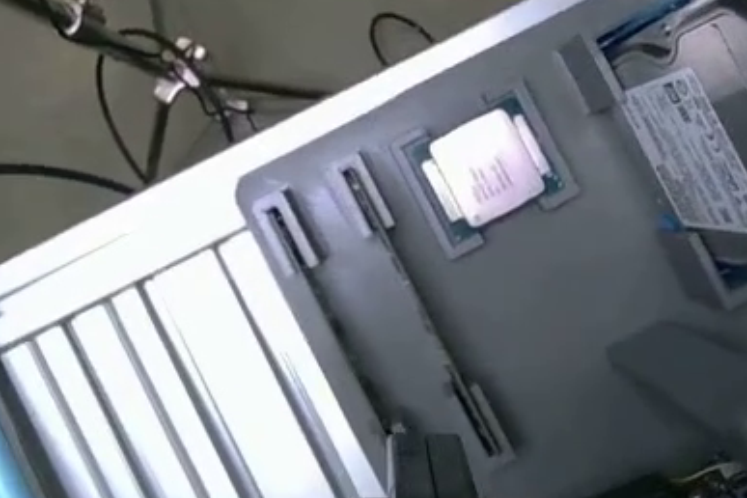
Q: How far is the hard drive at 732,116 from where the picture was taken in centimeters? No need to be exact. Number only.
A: 23
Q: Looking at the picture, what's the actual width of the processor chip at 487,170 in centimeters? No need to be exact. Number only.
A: 5
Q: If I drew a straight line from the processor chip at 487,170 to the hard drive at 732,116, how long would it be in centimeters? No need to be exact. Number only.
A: 11
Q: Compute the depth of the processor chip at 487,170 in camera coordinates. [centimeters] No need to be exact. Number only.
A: 33
